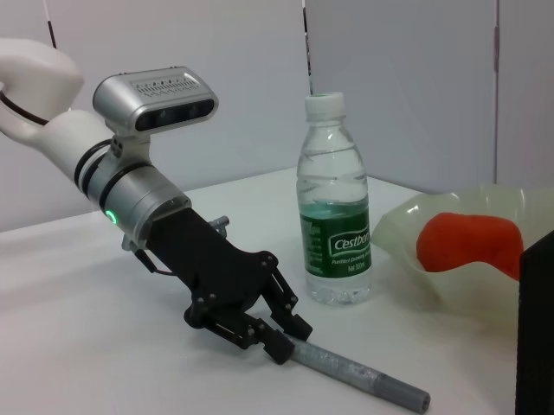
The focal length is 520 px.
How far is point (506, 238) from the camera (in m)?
0.424
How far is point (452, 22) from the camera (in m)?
0.626
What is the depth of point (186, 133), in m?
0.877
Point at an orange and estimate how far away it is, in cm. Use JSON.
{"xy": [467, 243], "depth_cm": 42.1}
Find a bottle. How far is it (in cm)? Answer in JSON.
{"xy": [333, 215], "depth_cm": 42.2}
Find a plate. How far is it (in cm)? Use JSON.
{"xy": [407, 233], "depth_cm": 49.6}
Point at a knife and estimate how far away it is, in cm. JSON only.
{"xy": [363, 380], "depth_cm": 34.1}
